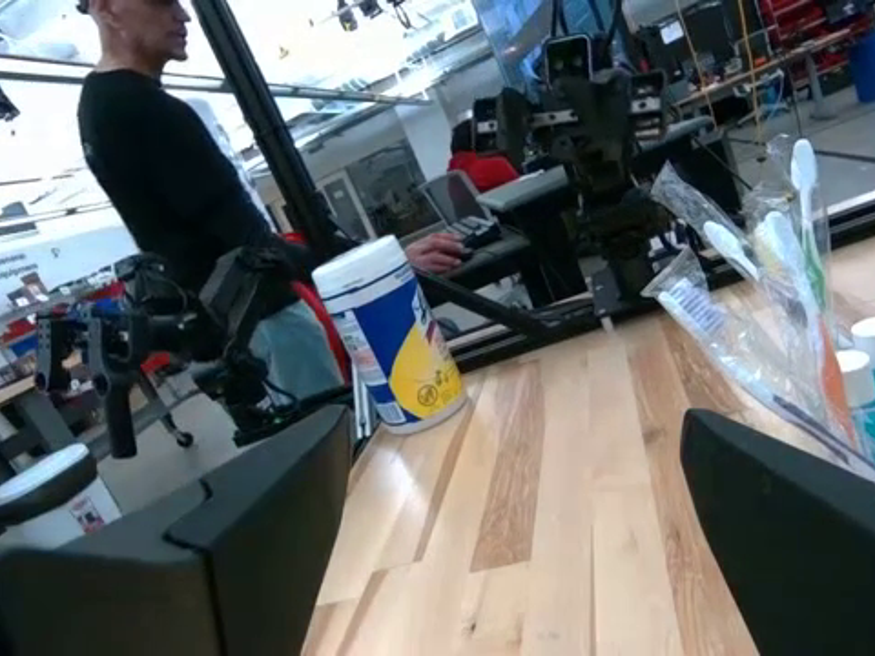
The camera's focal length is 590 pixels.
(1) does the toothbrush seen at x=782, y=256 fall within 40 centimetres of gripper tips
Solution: Yes
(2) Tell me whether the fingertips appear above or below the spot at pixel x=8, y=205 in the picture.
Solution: Below
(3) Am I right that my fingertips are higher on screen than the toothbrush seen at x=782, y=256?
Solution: No
